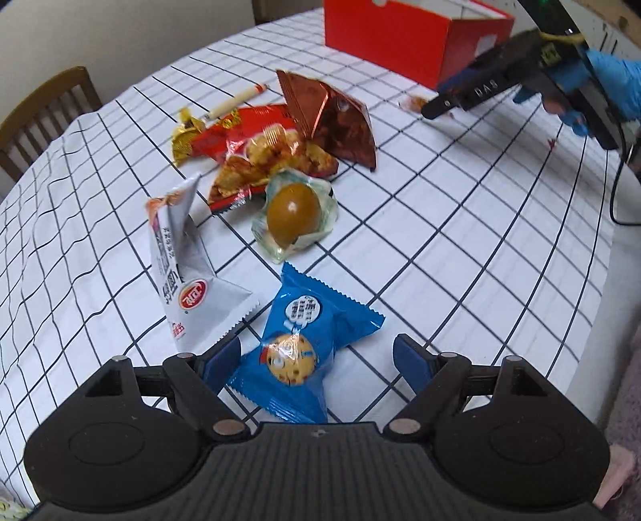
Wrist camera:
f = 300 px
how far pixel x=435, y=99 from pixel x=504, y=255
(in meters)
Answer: 0.155 meters
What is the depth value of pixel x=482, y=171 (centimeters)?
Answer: 25.5 centimeters
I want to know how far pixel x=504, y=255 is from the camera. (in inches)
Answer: 8.4 inches
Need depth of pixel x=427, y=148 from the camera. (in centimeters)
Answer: 26.9 centimeters
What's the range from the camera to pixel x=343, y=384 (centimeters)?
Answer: 17.7 centimeters
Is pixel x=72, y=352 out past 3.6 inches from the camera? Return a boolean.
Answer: true
